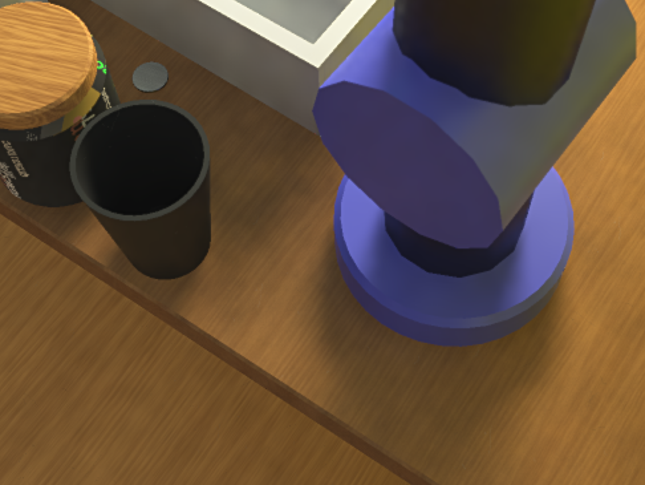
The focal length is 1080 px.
### depth from camera for the jar at (32, 95)
(Unit: m) Number only.
0.575

### dist the point at (522, 334) to the cup at (147, 178) (m)? Number only.
0.234

### Is the point at (140, 311) less than 3.5 meters out from the lens?
yes

### Length of the straight line joining the coin at (150, 77) and the jar at (32, 95) (m)? Number only.
0.135

### Hey, which is nearer the camera, the point at (554, 251) or the coin at (150, 77)?
point at (554, 251)

